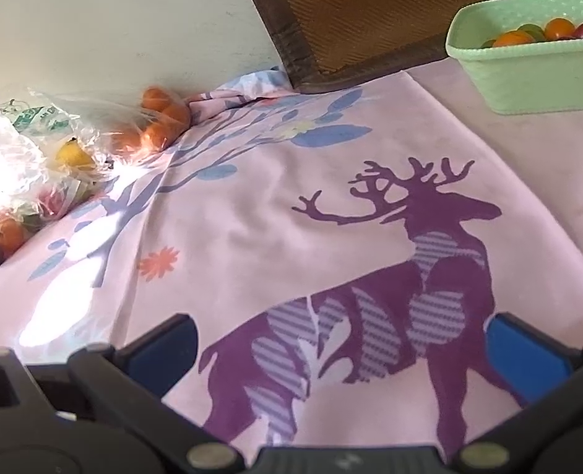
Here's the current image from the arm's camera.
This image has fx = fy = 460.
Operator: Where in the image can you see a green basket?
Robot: (572, 77)
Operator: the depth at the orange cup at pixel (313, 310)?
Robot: I can't spot any orange cup.
